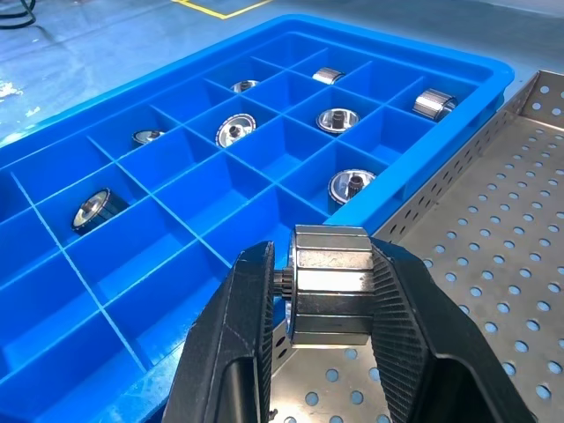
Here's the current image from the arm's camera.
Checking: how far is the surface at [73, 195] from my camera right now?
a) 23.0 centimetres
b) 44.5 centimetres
a)
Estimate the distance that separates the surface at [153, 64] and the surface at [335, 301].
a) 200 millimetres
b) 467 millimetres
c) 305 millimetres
b)
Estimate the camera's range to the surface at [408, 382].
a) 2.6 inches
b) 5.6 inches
a)
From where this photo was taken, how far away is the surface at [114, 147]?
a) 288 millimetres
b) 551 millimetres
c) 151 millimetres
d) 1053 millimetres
a)
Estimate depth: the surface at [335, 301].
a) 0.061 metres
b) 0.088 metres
b)
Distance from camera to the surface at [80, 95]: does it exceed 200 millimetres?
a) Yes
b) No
a)
